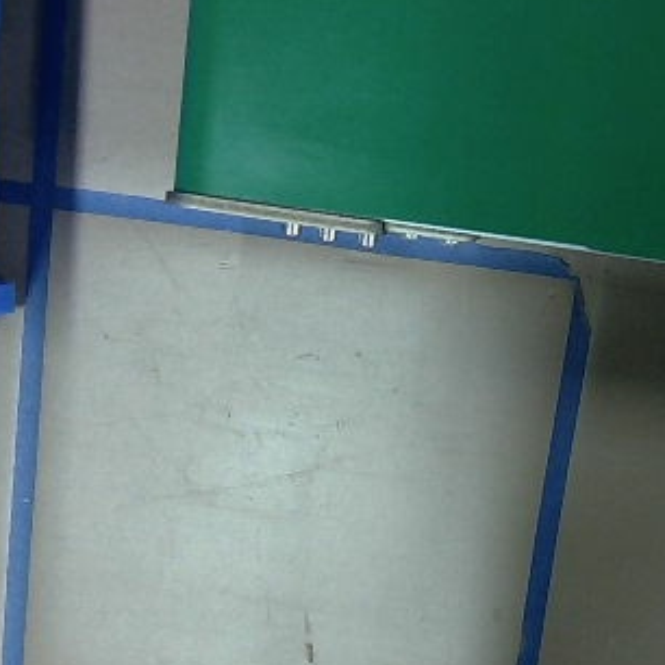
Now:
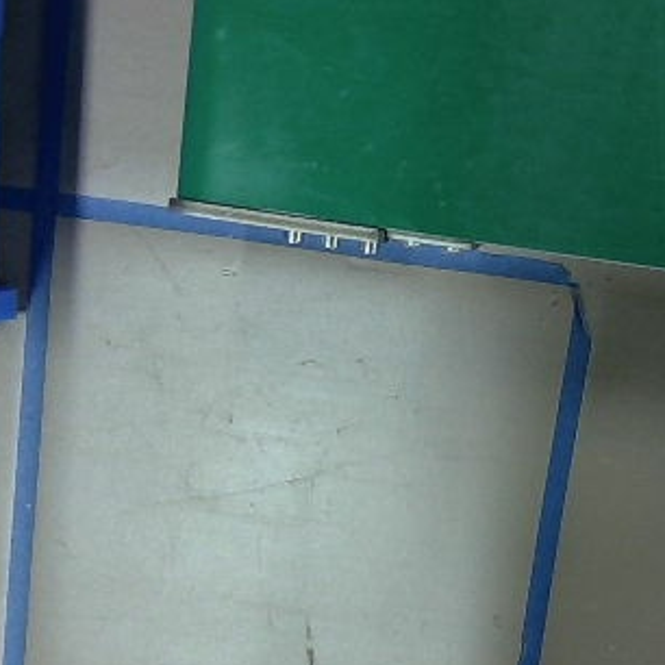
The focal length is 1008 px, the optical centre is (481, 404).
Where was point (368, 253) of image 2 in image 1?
[366, 246]
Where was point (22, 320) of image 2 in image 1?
[20, 314]
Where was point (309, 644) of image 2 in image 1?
[308, 638]
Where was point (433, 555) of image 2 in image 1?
[432, 549]
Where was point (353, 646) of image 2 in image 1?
[352, 640]
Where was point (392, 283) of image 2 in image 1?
[390, 276]
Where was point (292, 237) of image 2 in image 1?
[290, 230]
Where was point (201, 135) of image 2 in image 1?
[198, 128]
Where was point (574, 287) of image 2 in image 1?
[574, 280]
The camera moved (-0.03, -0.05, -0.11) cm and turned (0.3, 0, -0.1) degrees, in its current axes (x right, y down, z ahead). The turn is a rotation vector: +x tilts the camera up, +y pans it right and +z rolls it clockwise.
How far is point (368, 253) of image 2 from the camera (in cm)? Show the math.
Match in image 1: (366, 246)
Lens distortion: small
Without the rotation = (366, 246) rotated by (-0.3, 0, 0.1) degrees = (366, 251)
Shift in x = 366 - 368 = -2 px, too small to triangulate
Estimated depth ≈ 44.0 cm
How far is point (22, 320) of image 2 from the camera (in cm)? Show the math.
Match in image 1: (20, 314)
Lens distortion: small
Without the rotation = (20, 314) rotated by (-0.3, 0, 0.1) degrees = (20, 319)
Shift in x = 20 - 22 = -2 px, too small to triangulate
Estimated depth ≈ 44.9 cm
